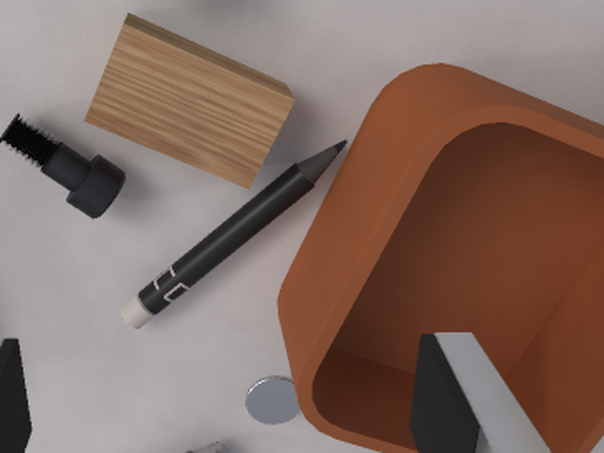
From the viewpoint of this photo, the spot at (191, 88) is 198 millimetres away.
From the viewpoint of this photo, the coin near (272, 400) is 275 millimetres away.
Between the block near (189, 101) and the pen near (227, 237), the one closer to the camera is the block.
